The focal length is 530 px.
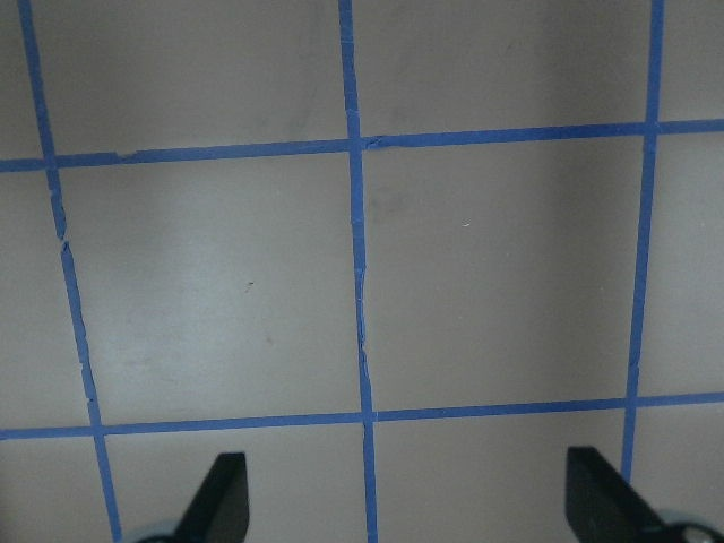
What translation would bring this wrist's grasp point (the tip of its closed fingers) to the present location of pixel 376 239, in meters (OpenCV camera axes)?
(-0.002, -0.086, 0.278)

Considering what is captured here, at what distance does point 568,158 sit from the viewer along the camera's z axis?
0.425m

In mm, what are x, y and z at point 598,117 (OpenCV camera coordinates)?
(187, -124, 417)

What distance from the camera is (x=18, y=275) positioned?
44.0cm

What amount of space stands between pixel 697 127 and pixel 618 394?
23.5cm

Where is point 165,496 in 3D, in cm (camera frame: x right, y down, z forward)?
(-18.5, 20.9, 49.1)

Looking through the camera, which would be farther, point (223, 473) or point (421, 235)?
point (421, 235)

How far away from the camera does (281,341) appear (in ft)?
1.502

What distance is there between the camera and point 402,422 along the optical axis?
18.77 inches

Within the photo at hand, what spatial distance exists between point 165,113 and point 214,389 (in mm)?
237

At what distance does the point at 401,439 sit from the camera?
481 mm

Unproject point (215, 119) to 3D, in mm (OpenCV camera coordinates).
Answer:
(-117, -121, 415)

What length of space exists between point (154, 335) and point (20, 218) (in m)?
0.143

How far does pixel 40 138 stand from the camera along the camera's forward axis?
0.415 m

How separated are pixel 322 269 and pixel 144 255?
149mm

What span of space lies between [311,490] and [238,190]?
0.928ft

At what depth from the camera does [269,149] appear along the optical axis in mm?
421

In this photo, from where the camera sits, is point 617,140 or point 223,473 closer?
point 223,473

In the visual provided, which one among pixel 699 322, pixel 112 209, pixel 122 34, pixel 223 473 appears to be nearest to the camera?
pixel 223 473

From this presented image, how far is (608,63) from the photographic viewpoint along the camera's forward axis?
0.408 metres

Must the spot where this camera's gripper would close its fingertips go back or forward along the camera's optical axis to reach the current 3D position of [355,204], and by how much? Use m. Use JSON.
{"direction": "forward", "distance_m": 0.271}

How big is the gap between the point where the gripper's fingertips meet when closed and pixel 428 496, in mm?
370

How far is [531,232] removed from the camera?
438 millimetres

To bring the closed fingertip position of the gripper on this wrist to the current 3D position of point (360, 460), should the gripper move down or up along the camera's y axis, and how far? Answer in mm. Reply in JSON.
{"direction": "down", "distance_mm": 116}

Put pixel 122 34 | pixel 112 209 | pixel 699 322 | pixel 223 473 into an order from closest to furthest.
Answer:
pixel 223 473, pixel 122 34, pixel 112 209, pixel 699 322
